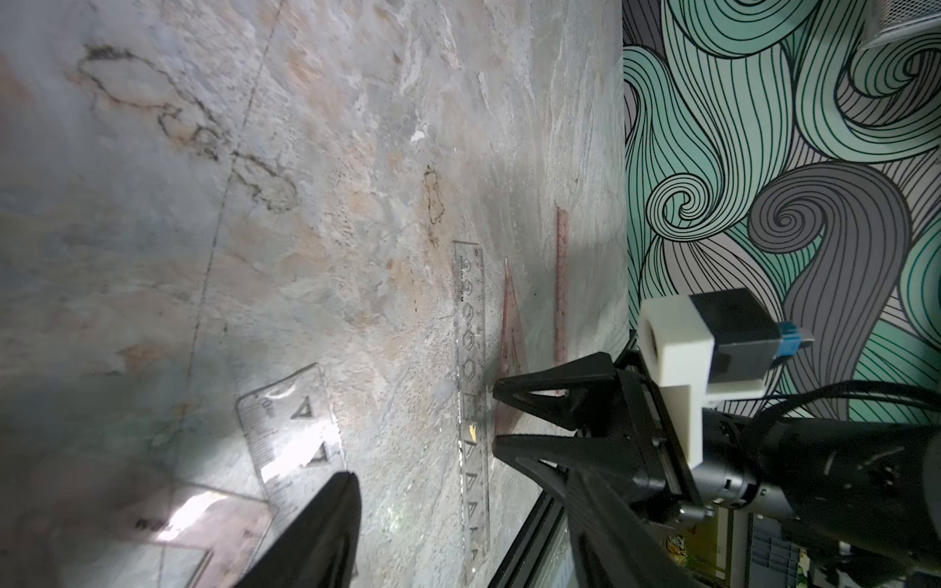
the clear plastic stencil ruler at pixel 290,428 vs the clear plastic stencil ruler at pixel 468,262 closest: clear plastic stencil ruler at pixel 290,428
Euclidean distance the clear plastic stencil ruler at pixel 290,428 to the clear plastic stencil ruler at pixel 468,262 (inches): 5
